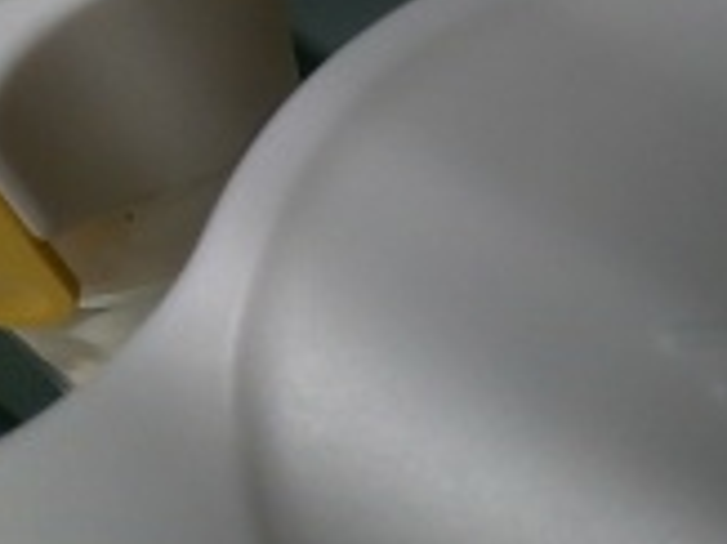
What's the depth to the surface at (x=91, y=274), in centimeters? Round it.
That's 12 cm.

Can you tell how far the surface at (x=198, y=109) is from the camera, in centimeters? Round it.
Maybe 12 cm.

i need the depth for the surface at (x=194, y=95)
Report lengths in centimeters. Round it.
Estimated at 11 cm.

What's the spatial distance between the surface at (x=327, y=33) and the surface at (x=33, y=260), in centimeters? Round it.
It comes to 17 cm.

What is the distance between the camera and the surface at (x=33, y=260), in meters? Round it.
Approximately 0.11 m.

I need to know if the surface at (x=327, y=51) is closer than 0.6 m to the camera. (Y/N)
Y

